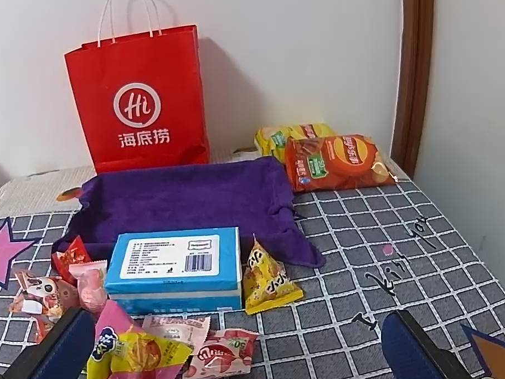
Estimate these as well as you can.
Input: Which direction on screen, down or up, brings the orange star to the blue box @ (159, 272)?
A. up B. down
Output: A
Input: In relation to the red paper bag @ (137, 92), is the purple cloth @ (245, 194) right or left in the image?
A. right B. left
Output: A
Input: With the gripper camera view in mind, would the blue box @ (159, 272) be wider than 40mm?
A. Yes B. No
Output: A
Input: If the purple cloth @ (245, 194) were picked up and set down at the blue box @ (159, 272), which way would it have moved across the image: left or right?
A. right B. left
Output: B
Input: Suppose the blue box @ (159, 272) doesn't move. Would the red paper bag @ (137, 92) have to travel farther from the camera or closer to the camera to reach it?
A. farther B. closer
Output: B
